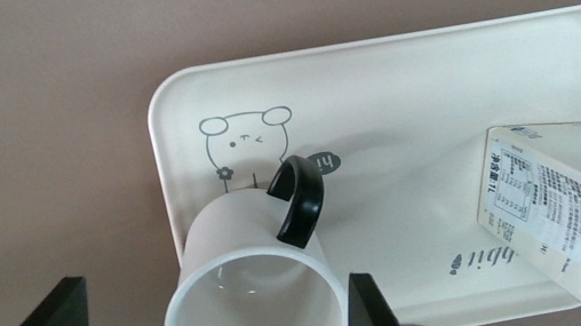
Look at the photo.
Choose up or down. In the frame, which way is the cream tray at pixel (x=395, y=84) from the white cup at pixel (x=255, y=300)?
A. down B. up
B
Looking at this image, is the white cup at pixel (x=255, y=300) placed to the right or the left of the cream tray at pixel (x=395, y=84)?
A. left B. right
A
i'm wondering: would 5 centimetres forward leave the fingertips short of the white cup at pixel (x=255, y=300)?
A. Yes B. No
A
